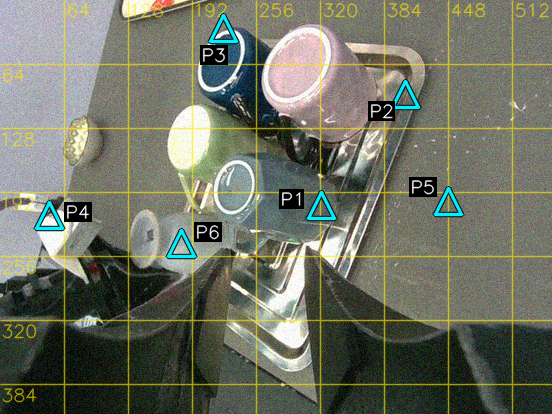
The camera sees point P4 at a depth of 0.31 metres.
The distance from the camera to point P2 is 0.32 metres.
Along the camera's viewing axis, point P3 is 0.50 metres out.
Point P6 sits 0.36 metres from the camera.
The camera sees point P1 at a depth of 0.33 metres.
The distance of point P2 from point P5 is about 0.11 metres.
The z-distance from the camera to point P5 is 0.29 metres.
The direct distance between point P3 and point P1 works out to 0.34 metres.
